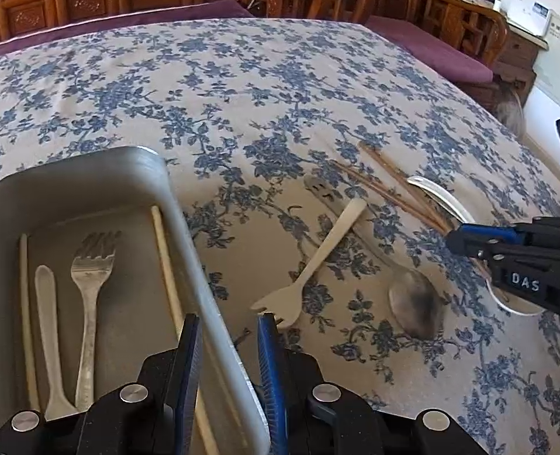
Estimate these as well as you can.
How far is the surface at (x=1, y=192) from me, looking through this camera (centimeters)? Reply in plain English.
From where the picture was taken, the surface at (x=1, y=192) is about 17.9 centimeters away.
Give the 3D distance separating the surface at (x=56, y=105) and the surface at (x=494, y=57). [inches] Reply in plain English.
The distance of the surface at (x=56, y=105) from the surface at (x=494, y=57) is about 56.8 inches.
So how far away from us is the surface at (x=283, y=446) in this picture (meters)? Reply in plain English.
Relative to the camera, the surface at (x=283, y=446) sits at a depth of 0.069 meters.
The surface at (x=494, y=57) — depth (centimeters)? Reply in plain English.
The camera is separated from the surface at (x=494, y=57) by 110.8 centimeters.
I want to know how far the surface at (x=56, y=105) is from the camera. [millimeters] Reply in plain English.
The surface at (x=56, y=105) is at a depth of 340 millimeters.
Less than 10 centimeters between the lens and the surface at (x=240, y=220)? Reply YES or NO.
NO.
